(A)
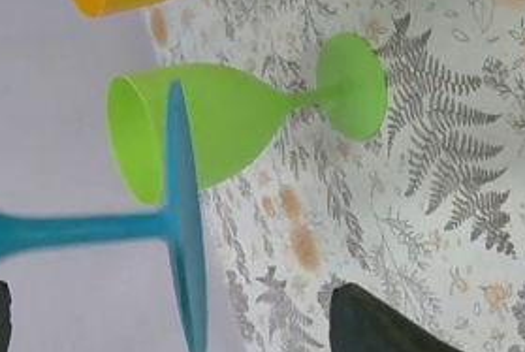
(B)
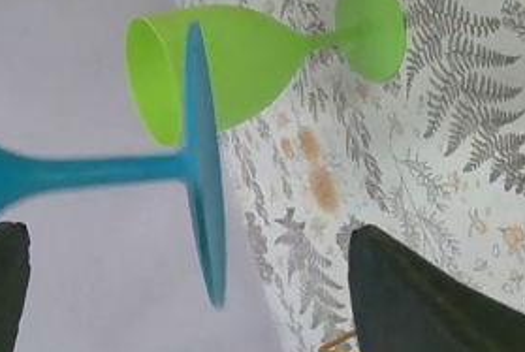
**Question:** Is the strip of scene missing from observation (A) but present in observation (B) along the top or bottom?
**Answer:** bottom

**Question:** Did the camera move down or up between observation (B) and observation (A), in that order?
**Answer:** up

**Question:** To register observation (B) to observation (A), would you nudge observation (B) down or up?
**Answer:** down

